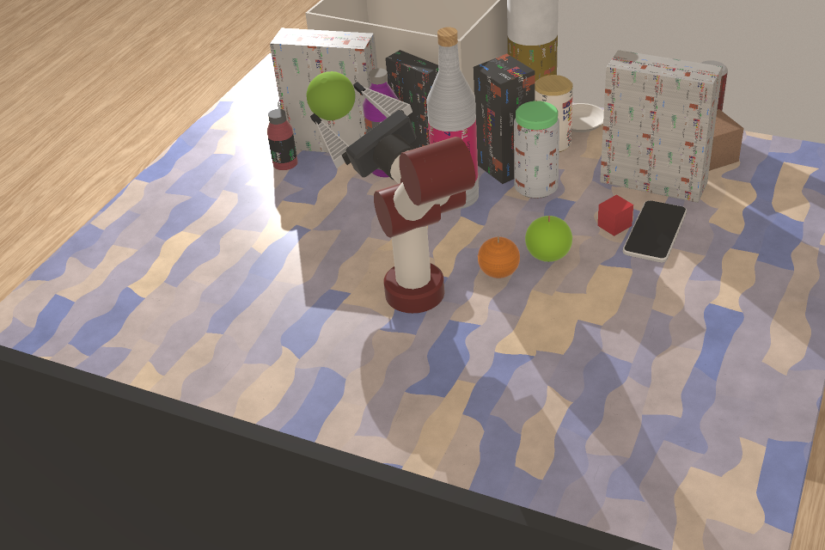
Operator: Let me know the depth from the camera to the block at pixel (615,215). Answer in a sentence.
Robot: The block at pixel (615,215) sits about 5.4 ft away.
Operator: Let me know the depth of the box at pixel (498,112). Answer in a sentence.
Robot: The box at pixel (498,112) sits about 5.6 ft away.
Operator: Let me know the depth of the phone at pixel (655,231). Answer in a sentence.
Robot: The phone at pixel (655,231) sits about 5.4 ft away.
